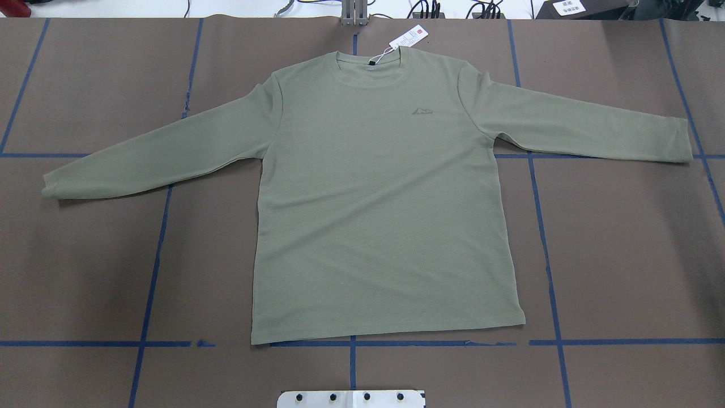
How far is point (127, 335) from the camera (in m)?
0.758
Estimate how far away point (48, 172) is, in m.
0.867
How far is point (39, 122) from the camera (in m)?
0.918
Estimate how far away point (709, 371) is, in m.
0.751
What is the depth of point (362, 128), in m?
0.920
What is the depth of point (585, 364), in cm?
74.9
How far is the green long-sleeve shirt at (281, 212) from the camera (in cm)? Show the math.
Real size ≈ 59.8 cm
Opposite edges: (269, 82), (293, 342)
Size in pixels = √((293 − 269)² + (342 − 82)²) = 261 px
Focal length ≈ 400 px
Depth = focal length × real size ÷ size in pixels = 400 × 59.8 ÷ 261 = 91.6 cm
